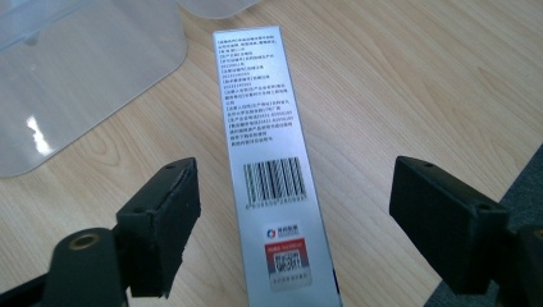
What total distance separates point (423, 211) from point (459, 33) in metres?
0.261

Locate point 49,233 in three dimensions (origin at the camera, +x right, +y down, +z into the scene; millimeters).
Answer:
(-146, 53, 182)

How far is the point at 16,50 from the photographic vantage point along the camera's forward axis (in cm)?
22.3

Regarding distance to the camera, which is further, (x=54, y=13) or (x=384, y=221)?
(x=54, y=13)

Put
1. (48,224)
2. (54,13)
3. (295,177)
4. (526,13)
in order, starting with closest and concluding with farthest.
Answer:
(295,177), (48,224), (54,13), (526,13)

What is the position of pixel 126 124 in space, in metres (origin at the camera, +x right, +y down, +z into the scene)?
(-0.110, -0.022, 0.210)

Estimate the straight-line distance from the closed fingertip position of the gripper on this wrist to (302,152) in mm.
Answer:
11

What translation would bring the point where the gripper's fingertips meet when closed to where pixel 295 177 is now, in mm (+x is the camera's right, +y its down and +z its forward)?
(1, 3, 4)

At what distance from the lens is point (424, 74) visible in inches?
9.65

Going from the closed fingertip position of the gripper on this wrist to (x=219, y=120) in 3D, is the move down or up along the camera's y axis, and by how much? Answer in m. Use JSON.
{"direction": "up", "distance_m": 0.032}

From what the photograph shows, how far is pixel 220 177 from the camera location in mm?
203

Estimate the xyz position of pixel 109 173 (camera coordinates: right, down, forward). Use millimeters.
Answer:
(-115, 14, 198)

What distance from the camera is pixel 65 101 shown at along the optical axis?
212 mm

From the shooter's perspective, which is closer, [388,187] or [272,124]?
[272,124]

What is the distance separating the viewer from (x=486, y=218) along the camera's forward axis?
0.063m

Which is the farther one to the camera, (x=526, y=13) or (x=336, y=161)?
(x=526, y=13)

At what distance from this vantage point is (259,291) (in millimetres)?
102

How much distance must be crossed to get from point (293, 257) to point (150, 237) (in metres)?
0.059

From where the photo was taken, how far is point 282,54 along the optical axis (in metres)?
0.134

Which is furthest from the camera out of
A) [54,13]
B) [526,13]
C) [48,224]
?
[526,13]

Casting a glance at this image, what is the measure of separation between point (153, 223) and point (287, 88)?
87mm

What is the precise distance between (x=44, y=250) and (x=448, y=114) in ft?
1.039

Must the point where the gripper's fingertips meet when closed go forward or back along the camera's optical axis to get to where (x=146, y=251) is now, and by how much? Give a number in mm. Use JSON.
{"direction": "back", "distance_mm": 47}

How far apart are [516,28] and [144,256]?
0.369 meters

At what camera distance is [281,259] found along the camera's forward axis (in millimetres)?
106

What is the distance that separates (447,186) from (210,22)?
23.7cm

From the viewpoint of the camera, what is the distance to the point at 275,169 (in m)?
0.116
